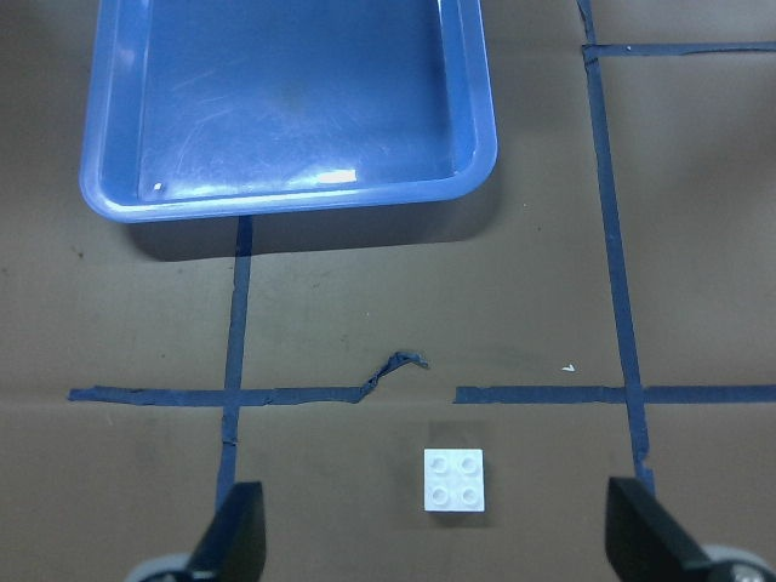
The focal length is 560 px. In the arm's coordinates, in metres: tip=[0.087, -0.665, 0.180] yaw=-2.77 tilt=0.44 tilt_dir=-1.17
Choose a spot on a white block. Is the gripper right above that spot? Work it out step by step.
White block: at (454, 473)
Where the gripper would land: (420, 489)
Error right in the image ≈ 0.018 m
Error up in the image ≈ 0.008 m
Image right, in the arm's axes = (cos(yaw), sin(yaw)) = (cos(-2.77), sin(-2.77)) = (-0.932, -0.363)
Image up, in the arm's axes = (-sin(yaw), cos(yaw)) = (0.363, -0.932)
Move = error right * image right + error up * image up = 0.018 * (-0.932, -0.363) + 0.008 * (0.363, -0.932) = (-0.014, -0.014) m
Target = tip + move = (0.087, -0.665) + (-0.014, -0.014) = (0.073, -0.679) m
Length of the move = sqrt((-0.014)^2 + (-0.014)^2) = 0.01980 m
Lined up (within 0.02 m)? 0.01980 < 0.02, so yes
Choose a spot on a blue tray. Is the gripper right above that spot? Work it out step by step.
Blue tray: at (235, 106)
Where the gripper would land: (420, 489)
Error right in the image ≈ -0.121 m
Error up in the image ≈ 0.257 m
Image right, in the arm's axes = (cos(yaw), sin(yaw)) = (cos(-2.77), sin(-2.77)) = (-0.932, -0.363)
Image up, in the arm's axes = (-sin(yaw), cos(yaw)) = (0.363, -0.932)
Move = error right * image right + error up * image up = -0.121 * (-0.932, -0.363) + 0.257 * (0.363, -0.932) = (0.206, -0.196) m
Target = tip + move = (0.087, -0.665) + (0.206, -0.196) = (0.293, -0.861) m
Length of the move = sqrt(0.206^2 + (-0.196)^2) = 0.284 m
Lined up (within 0.02 m)? 0.284 >= 0.02, so no
